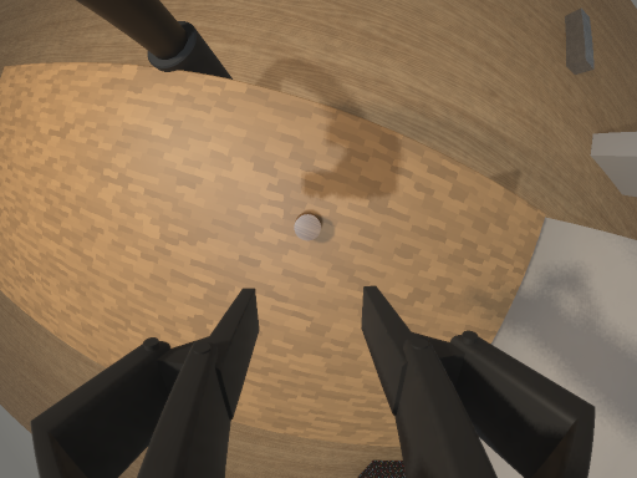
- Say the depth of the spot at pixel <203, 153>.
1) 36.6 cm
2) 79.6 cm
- 1) 36.6 cm
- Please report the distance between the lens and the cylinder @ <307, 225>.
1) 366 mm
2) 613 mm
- 1) 366 mm
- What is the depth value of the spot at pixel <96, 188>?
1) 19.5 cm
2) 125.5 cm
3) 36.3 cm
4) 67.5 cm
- 3) 36.3 cm
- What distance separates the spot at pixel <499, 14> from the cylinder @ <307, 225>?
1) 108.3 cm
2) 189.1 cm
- 2) 189.1 cm
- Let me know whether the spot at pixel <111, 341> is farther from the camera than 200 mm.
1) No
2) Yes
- 2) Yes
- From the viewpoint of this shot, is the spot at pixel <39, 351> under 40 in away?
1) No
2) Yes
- 1) No
